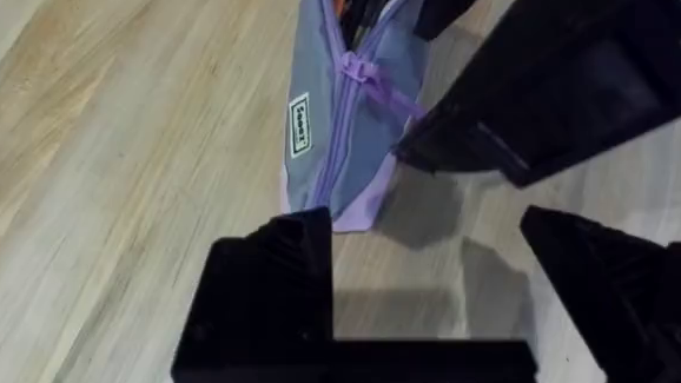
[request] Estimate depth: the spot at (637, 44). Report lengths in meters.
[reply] Depth: 0.115 m.
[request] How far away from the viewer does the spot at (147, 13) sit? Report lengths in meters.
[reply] 0.370 m from the camera.
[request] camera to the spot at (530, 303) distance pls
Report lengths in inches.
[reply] Its depth is about 11.9 in.
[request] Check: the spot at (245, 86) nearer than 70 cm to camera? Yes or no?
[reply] yes
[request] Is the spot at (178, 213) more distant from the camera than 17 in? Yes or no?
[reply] no
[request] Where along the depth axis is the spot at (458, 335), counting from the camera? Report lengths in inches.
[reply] Looks like 11.7 in.
